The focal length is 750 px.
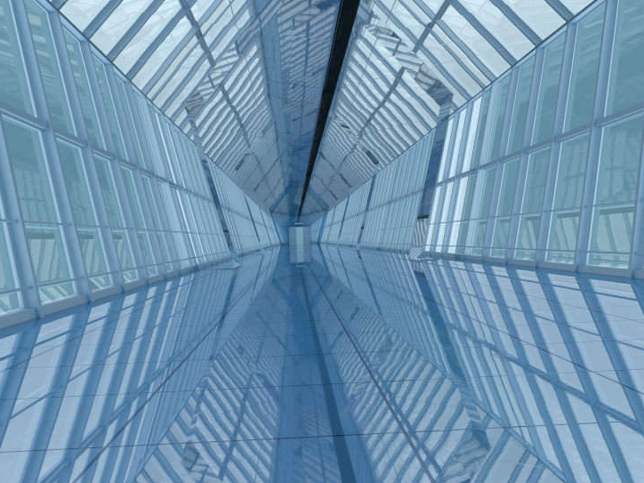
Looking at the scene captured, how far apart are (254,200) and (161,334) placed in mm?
52855

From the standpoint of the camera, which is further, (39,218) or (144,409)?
(39,218)

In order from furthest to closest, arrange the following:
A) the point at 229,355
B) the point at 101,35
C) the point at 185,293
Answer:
the point at 101,35, the point at 185,293, the point at 229,355

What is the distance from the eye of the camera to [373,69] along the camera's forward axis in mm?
14470

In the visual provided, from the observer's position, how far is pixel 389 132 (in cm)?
2674

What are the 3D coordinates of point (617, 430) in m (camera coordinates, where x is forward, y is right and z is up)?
(2.85, 0.97, -0.58)

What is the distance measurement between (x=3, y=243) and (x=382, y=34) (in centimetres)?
1835

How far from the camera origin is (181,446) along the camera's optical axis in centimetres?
287

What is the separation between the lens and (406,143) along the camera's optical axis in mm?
33236

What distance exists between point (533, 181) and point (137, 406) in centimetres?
2991

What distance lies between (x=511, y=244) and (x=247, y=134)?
11.4m

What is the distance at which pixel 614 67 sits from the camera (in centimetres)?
3307

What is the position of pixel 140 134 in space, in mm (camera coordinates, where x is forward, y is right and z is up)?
(18113, -4334, 2421)

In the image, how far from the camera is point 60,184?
33.3 feet

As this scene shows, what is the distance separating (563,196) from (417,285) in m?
21.7

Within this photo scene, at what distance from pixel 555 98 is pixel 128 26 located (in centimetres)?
2482

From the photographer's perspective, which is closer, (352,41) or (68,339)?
(68,339)

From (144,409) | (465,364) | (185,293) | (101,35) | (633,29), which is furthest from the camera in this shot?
(633,29)

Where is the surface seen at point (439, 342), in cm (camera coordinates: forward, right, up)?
(511, 72, -57)

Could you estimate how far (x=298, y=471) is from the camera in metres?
2.52

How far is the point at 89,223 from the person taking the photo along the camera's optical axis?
2494 cm

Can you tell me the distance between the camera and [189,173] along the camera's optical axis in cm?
2064

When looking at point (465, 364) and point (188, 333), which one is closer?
point (465, 364)
